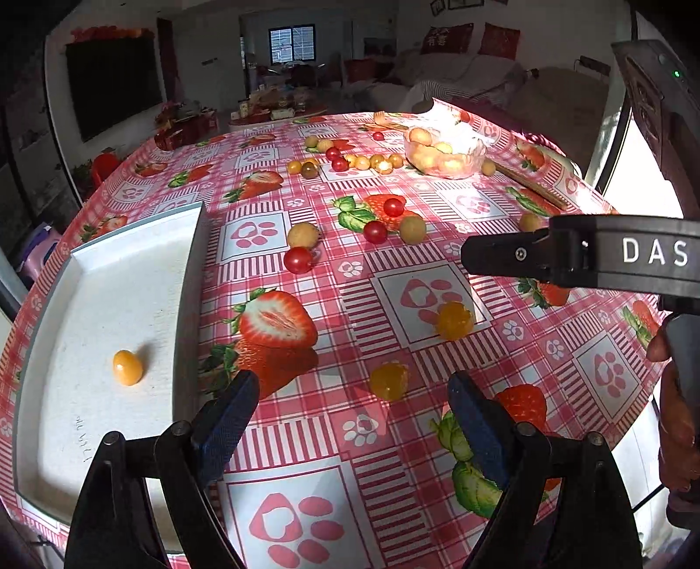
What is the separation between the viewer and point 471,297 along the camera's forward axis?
0.648 ft

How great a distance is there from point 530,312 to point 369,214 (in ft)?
0.597

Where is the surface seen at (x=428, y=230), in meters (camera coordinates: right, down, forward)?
(0.075, -0.068, 0.253)

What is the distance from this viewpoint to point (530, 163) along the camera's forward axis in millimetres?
386

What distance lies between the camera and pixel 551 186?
348 mm

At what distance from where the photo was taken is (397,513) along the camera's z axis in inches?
4.10

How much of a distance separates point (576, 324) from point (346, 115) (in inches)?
26.80

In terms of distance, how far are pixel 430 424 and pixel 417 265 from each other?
5.11 inches

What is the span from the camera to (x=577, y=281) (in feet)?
0.174

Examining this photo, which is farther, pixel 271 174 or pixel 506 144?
pixel 506 144

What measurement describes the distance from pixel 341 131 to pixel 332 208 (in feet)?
1.123

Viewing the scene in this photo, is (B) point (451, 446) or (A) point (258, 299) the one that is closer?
(B) point (451, 446)

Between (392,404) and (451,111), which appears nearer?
(392,404)

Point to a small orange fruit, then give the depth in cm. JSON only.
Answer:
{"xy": [389, 382], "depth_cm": 13.8}

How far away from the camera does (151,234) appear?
0.233 m

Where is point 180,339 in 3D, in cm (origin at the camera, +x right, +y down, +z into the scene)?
(-10.5, 2.5, 13.9)

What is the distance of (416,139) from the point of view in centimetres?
33.9

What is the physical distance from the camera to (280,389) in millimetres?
151

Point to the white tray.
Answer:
[109,285]
